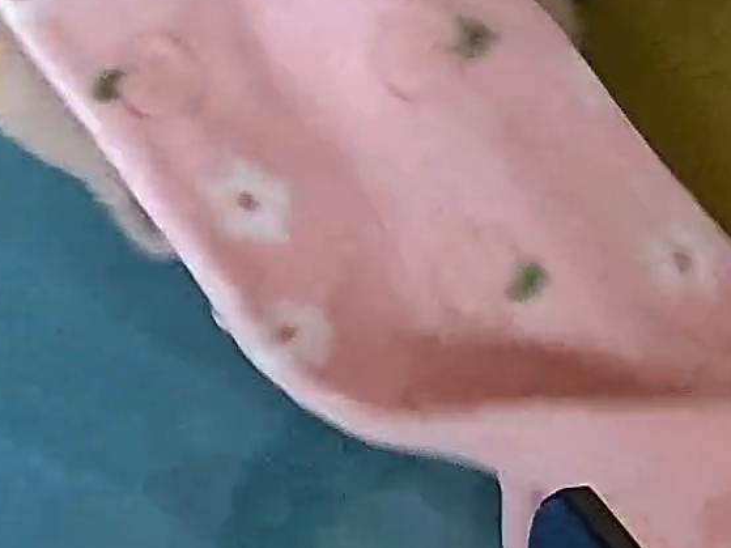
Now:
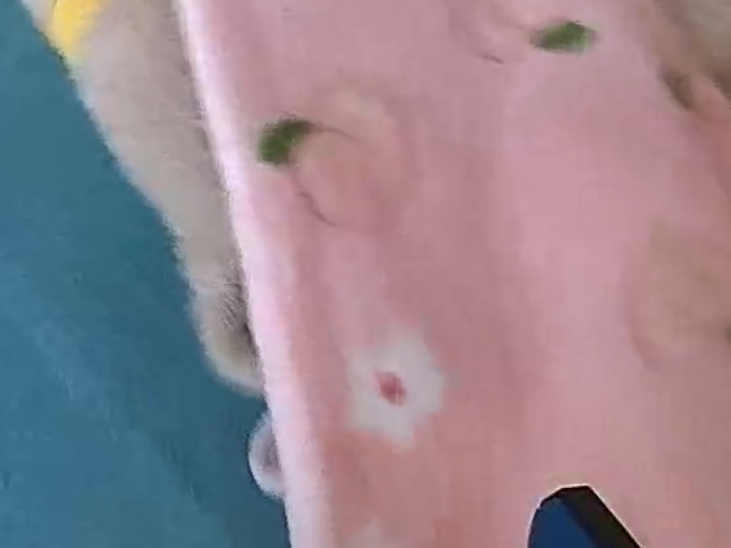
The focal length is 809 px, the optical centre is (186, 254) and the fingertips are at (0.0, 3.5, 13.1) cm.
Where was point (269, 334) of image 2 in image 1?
[150, 201]
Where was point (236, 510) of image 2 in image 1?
[219, 358]
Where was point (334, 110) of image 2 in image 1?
[137, 57]
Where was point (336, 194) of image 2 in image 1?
[154, 100]
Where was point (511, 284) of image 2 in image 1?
[300, 102]
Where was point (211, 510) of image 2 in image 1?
[205, 366]
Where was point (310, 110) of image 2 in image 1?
[121, 62]
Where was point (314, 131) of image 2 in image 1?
[127, 73]
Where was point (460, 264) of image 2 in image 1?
[261, 107]
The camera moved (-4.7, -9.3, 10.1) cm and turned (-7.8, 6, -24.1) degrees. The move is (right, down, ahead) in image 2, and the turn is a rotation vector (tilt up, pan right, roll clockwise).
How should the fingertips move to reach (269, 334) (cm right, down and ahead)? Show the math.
In image 1: (150, 201)
Lens distortion: small
Without the rotation = (150, 201) rotated by (7.8, -6, 24.1) degrees = (114, 63)
Parallax in y = 63 − 334 = -271 px
Pixels from centre = 63 − 254 = -191 px
Depth = (focal length × move down − pixels from centre × move ahead) / parallax = (809 × (-9.3) − (-191) × 10.1) / (-271) = (-7523.7 − (-1929.1)) / (-271) = -5594.6 / (-271) = 20.6 cm
Right of the camera = (x − centre x) × depth / focal length = (269 − 186) × 20.6 / 809 = 2.1 cm
Down from the camera = (y − centre y) × depth / focal length = (334 − 254) × 20.6 / 809 = 2.0 cm
From the fingertips = (right, down, depth) − fingertips = (2.1, 2.0, 20.6) − (0.0, 3.5, 13.1) = (2.1, -1.5, 7.5) cm
Between the fingers? no
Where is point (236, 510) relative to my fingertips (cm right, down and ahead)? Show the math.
In image 1: (219, 358)
Lens distortion: small
Without the rotation = (219, 358) rotated by (7.8, -6, 24.1) degrees = (114, 237)
Parallax in y = 237 − 510 = -273 px
Pixels from centre = 237 − 254 = -17 px
Depth = (focal length × move down − pixels from centre × move ahead) / parallax = (809 × (-9.3) − (-17) × 10.1) / (-273) = (-7523.7 − (-171.7)) / (-273) = -7352 / (-273) = 26.9 cm
Right of the camera ≈ 1.7 cm
Down from the camera ≈ 8.8 cm
From the fingertips = (right, down, depth) − fingertips = (1.7, 8.8, 26.9) − (0.0, 3.5, 13.1) = (1.7, 5.3, 13.8) cm
Between the fingers? no
